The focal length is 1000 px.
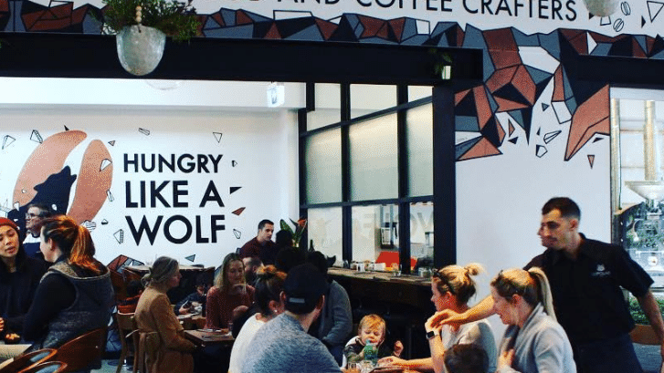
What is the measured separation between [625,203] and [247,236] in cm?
571

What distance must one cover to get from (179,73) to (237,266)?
2.02m

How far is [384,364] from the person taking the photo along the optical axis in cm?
568

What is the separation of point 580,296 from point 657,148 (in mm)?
3126

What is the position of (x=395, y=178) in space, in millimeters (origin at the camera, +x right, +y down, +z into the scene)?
(598, -78, 9621)

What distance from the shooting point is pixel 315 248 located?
1214 cm

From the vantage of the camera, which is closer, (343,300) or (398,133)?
(343,300)

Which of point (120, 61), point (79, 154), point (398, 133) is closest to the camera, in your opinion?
point (120, 61)

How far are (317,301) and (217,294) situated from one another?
4.17m

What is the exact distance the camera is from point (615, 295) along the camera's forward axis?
231 inches

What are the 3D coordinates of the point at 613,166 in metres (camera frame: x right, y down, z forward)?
(2.28, -0.16, 8.31)

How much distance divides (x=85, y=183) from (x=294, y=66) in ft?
18.6

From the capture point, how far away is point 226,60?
283 inches

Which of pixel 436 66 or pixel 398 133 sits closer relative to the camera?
pixel 436 66

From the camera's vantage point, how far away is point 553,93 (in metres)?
8.02

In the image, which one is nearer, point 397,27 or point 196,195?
point 397,27

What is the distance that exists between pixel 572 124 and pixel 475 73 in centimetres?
91

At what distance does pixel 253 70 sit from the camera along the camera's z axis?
7.23 metres

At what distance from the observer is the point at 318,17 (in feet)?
23.8

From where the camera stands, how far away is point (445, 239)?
777 centimetres

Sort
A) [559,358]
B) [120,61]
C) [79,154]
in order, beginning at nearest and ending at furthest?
[559,358]
[120,61]
[79,154]

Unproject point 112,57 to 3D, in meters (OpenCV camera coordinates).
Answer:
(-1.53, -0.90, 6.92)

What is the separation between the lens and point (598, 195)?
815cm
